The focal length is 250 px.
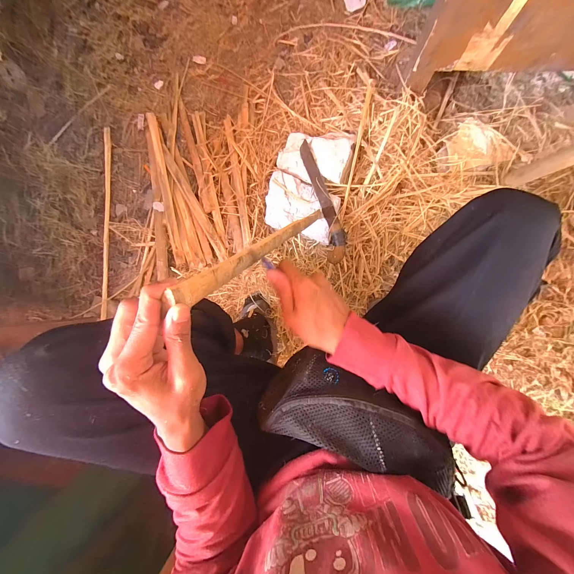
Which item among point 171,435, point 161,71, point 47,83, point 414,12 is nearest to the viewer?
point 171,435

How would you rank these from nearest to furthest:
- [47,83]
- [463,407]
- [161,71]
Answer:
[463,407] → [161,71] → [47,83]

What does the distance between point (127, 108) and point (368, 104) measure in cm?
81.6

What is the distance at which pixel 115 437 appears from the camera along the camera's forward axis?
246mm

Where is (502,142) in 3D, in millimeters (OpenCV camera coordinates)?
(554, -373, 647)

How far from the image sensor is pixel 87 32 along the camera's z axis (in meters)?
0.914

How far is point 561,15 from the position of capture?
45.8 centimetres

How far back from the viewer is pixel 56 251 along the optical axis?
32.86 inches

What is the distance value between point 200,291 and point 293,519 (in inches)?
9.64

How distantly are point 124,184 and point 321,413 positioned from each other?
97.3 cm

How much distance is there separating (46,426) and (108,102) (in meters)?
1.092

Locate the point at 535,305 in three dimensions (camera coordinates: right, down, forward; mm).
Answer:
(622, 47, 627)

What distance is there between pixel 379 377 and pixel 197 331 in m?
0.305

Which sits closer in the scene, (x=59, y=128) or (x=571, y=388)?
(x=571, y=388)

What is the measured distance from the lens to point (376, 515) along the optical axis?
227 millimetres

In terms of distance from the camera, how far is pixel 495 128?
0.659 m

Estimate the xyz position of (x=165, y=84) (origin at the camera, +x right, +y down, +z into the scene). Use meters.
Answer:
(-0.415, -0.695, 0.859)

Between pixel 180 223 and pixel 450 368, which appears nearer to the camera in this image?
pixel 450 368

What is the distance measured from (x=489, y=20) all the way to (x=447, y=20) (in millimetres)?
74

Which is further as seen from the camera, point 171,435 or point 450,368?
point 450,368

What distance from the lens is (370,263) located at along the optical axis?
70.1 centimetres

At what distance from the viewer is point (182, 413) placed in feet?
0.694

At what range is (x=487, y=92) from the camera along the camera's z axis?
752 mm
